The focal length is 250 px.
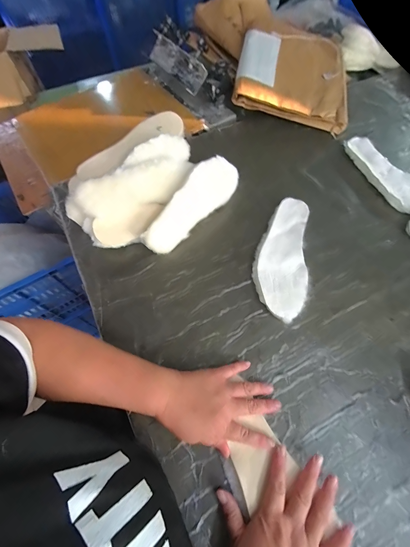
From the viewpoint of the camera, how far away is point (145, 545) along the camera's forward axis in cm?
19.4

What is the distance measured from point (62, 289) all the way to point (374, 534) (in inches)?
33.83

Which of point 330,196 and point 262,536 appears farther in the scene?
point 330,196

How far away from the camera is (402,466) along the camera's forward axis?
33.8 cm

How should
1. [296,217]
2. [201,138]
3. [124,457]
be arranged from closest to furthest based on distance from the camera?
[124,457], [296,217], [201,138]

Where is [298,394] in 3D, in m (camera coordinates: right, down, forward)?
(0.142, 0.183, 0.376)

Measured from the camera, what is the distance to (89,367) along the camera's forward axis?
30.3cm

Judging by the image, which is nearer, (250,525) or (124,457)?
(124,457)

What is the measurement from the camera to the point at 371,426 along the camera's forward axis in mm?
359

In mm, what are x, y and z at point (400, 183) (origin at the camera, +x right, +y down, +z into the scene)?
(425, -194, 540)

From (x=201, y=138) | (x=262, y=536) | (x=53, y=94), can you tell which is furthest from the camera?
(x=53, y=94)

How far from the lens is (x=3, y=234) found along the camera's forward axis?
67.9 centimetres

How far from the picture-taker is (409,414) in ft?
1.193

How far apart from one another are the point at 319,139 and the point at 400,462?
647mm

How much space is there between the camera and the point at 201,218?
19.11 inches

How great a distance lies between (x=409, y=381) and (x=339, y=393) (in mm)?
114

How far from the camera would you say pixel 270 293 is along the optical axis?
0.430 metres

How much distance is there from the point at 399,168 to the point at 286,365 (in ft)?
1.710

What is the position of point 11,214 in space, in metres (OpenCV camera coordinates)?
(-0.754, -0.228, 0.968)

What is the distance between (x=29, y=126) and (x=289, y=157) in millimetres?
679

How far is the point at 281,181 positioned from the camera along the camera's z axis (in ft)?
1.859

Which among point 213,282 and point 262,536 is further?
point 213,282

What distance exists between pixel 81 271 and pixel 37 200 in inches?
9.81
